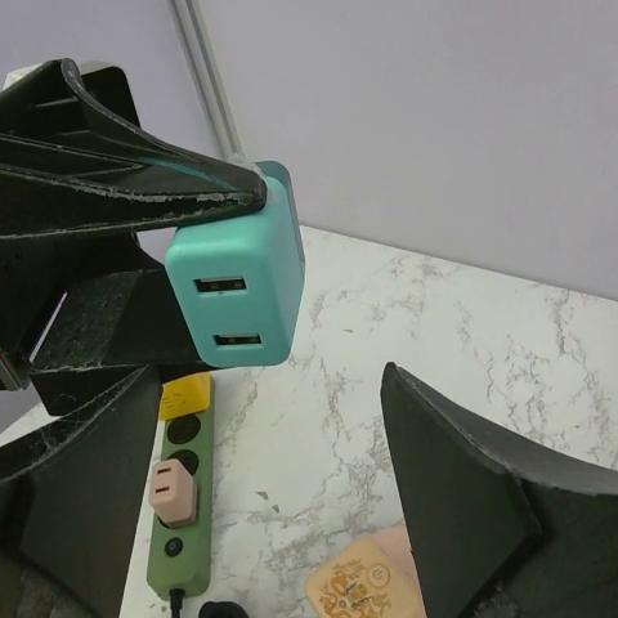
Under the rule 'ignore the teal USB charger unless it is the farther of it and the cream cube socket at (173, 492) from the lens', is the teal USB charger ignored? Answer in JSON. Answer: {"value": "yes"}
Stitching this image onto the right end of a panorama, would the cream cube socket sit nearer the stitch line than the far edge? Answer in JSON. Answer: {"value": "yes"}
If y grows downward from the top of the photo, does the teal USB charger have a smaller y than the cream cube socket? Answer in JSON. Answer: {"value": "yes"}
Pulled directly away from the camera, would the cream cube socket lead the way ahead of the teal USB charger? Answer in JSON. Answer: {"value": "yes"}
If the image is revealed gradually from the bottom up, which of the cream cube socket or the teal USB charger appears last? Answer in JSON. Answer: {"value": "the teal USB charger"}
